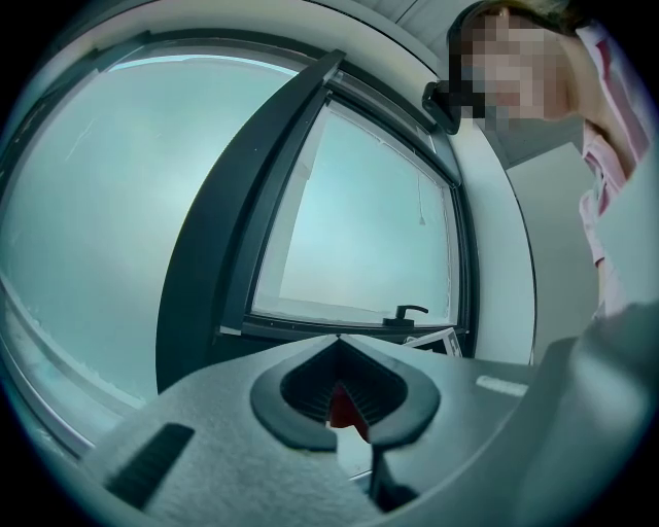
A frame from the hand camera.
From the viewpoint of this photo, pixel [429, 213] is 63 centimetres away.
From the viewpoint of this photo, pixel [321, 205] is 39 centimetres away.
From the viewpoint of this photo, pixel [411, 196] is 58 centimetres away.
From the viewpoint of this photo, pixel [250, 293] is 24 centimetres away.
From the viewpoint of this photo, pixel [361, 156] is 49 centimetres away.
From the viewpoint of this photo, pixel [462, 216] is 63 centimetres away.
